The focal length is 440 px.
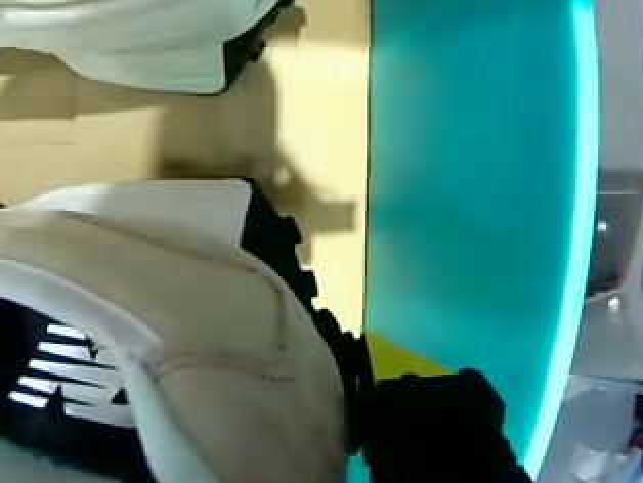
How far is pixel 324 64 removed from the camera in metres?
0.199

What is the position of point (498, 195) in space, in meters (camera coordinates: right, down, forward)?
(0.052, -0.013, 0.121)

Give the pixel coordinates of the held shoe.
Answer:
(97,342)

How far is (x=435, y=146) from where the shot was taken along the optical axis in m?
0.154

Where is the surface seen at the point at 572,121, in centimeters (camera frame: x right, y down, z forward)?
(6.1, -2.7, 9.0)

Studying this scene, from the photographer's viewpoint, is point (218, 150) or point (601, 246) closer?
point (218, 150)

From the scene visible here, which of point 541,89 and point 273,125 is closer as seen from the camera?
point 541,89

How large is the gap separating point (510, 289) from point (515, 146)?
0.041 meters

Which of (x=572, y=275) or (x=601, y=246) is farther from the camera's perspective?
(x=601, y=246)

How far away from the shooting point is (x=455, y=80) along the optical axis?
137 mm

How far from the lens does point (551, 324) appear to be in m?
0.101

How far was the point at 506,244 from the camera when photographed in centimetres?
11.9

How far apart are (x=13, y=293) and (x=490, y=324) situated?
0.420 ft

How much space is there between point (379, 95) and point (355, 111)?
1.8cm

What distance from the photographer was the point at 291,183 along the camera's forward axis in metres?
0.208

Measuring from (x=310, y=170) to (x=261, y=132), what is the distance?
31mm

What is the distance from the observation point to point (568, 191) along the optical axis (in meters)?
0.094

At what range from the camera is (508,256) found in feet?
0.388
